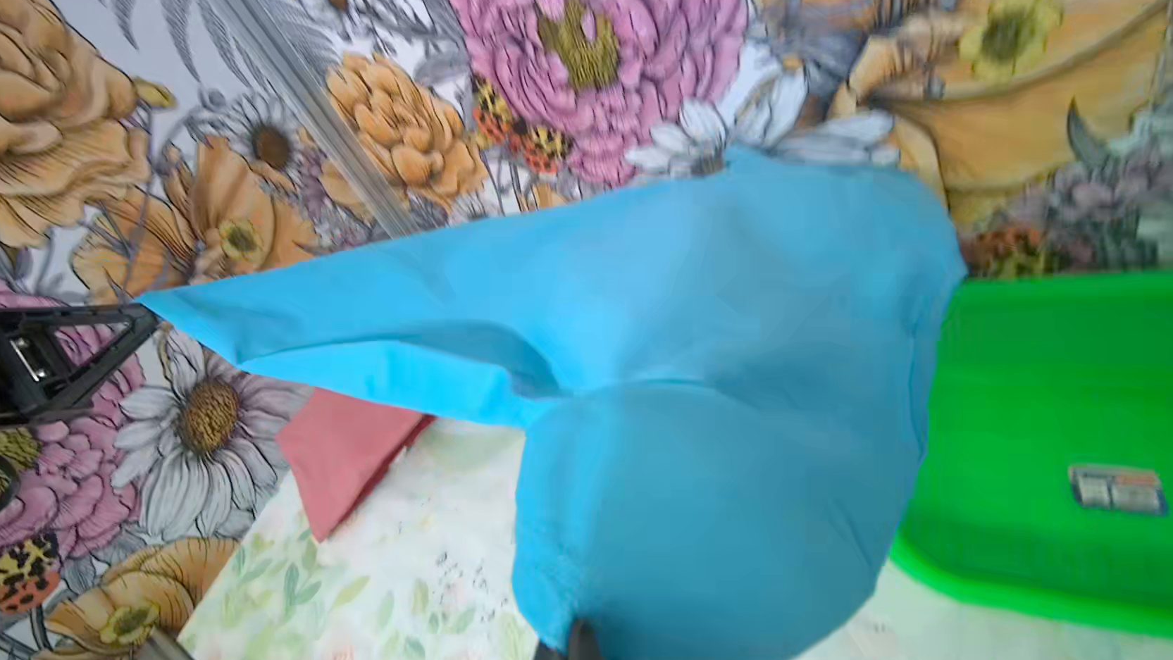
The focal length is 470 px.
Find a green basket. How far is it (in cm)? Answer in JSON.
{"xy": [1094, 370], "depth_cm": 42.8}
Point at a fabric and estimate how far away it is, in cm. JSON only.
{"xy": [342, 441], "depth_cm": 69.4}
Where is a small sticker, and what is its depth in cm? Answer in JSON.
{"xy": [1108, 488], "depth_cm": 39.1}
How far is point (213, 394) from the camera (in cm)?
72.1
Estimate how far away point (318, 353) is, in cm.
21.5
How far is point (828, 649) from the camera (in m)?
0.408
